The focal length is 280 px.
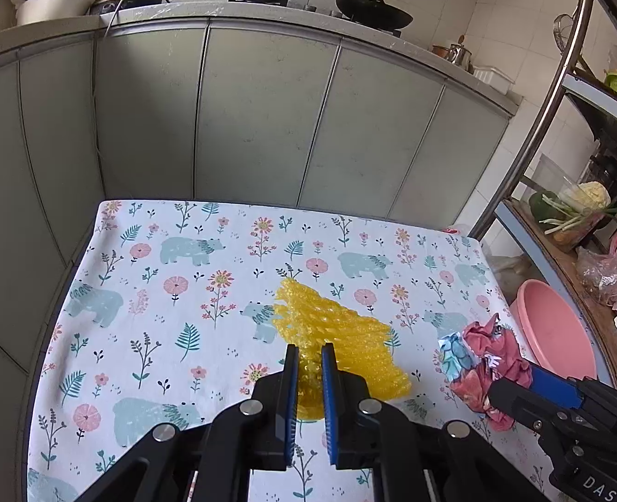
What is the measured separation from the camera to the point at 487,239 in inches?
41.72

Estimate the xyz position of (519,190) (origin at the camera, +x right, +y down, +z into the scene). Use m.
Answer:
(0.543, -0.173, 0.579)

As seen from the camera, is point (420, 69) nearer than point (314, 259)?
No

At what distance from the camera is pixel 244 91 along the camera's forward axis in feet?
2.538

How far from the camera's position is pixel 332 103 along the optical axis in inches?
33.17

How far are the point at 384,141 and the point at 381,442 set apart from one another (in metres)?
1.036

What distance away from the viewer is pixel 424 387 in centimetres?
21.1

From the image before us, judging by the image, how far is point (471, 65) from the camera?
94.8cm

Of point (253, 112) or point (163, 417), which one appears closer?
point (163, 417)

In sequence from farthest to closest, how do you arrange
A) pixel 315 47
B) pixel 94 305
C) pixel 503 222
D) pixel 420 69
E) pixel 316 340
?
pixel 420 69, pixel 315 47, pixel 503 222, pixel 94 305, pixel 316 340

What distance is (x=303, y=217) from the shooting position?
1.064 feet

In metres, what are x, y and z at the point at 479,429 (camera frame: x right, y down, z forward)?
(0.156, 0.156, 0.184)

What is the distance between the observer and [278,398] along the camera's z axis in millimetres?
82

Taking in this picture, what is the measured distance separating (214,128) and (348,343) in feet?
2.950

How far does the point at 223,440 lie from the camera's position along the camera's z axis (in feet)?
0.194

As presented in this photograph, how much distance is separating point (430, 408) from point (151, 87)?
1.012 meters

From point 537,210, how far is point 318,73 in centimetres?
71.7

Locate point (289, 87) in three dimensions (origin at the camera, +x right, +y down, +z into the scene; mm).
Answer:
(-60, -516, 787)

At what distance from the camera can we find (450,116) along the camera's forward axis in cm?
89.1

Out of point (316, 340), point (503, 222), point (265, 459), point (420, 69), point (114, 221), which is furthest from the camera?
point (420, 69)

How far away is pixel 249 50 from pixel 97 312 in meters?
0.816

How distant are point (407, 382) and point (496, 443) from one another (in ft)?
0.533

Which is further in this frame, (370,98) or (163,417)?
(370,98)
